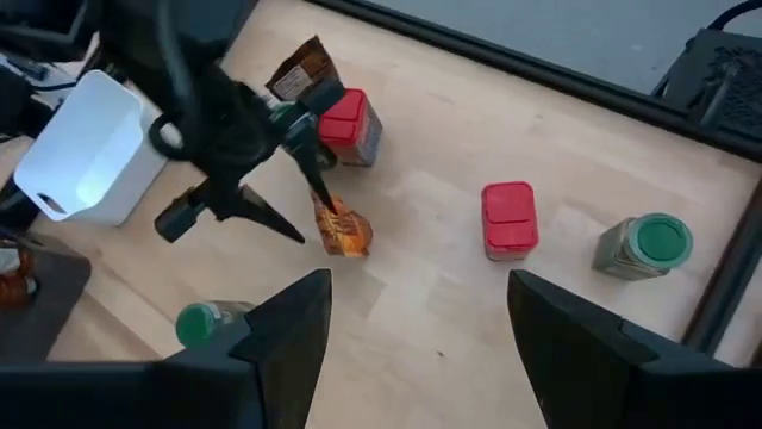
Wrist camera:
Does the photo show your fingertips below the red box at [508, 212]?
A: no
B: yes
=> B
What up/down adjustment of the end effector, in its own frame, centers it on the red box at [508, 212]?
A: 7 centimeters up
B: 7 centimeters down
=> B
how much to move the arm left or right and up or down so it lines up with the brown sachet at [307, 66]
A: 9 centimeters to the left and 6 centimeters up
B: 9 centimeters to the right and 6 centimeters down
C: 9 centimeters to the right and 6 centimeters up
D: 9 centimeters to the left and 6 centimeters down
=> A
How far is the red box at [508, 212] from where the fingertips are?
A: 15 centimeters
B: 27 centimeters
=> B
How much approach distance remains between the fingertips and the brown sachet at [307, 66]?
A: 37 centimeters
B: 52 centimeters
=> A
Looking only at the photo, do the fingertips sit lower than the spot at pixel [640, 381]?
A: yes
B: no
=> B
